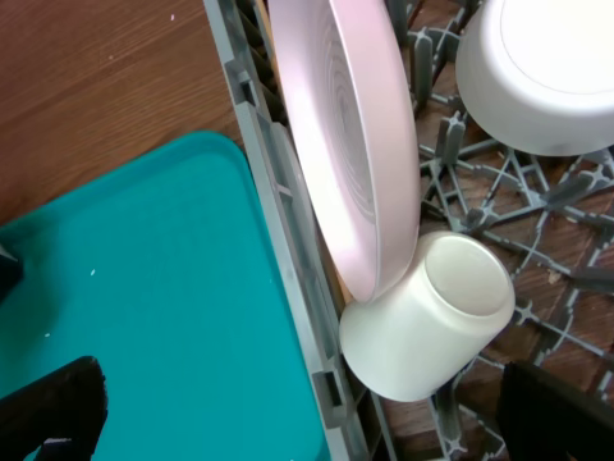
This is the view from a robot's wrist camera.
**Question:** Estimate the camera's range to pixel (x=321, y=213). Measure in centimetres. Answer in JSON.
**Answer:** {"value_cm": 26.6}

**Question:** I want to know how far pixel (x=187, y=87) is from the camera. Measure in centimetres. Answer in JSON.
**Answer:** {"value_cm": 38.0}

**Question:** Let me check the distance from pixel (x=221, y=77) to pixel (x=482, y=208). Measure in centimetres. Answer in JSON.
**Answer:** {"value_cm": 24.7}

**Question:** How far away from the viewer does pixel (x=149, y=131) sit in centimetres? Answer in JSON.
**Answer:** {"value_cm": 38.7}

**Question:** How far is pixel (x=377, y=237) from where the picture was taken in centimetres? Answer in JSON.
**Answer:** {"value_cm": 14.9}

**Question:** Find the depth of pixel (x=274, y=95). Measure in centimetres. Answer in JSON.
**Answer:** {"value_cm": 31.6}

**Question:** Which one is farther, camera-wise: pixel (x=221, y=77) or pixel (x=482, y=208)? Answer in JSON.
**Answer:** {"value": "pixel (x=221, y=77)"}

